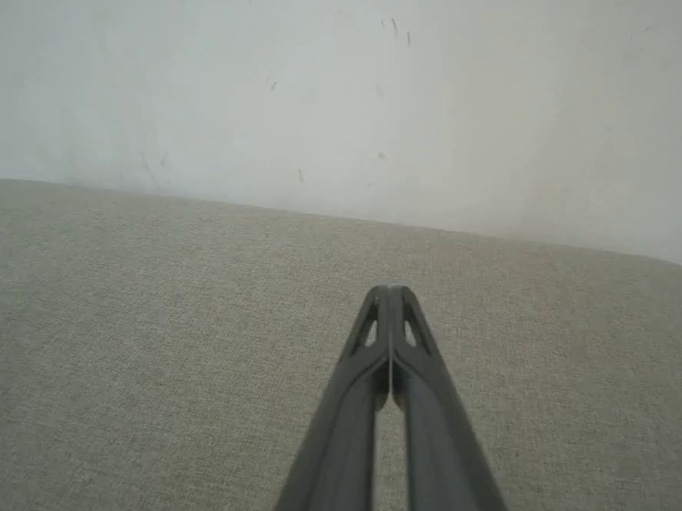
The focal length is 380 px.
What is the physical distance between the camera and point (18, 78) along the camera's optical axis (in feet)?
2.07

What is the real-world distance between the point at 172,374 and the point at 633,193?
577 millimetres

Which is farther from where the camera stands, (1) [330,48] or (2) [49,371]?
(1) [330,48]

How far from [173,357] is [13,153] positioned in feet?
2.27

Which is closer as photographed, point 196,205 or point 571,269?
point 571,269

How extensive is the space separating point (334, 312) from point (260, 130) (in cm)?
36.5

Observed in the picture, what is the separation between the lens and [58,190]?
0.54 meters

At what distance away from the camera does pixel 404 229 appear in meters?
0.45

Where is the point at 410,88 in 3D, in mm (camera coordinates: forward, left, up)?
(482, -89, 217)

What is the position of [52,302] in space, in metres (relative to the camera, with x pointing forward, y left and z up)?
(0.329, 0.227, -0.037)

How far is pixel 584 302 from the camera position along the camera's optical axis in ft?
1.11

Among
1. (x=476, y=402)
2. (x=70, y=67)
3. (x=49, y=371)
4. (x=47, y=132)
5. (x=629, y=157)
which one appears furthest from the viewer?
(x=47, y=132)

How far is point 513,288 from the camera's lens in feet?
1.15

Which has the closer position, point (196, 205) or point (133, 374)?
point (133, 374)

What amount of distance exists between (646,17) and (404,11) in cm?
27.1

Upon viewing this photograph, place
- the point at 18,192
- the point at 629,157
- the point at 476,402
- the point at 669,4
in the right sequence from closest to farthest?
the point at 476,402 < the point at 669,4 < the point at 629,157 < the point at 18,192

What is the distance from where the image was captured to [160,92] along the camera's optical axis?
1.909 feet

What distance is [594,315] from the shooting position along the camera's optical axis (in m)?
0.32

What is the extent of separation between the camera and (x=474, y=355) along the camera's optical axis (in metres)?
0.28

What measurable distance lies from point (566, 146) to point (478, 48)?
173 millimetres

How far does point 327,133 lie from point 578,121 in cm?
33.5

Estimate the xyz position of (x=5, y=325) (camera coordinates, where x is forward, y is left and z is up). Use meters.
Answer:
(0.309, 0.248, -0.052)

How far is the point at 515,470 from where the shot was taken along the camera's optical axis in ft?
0.70
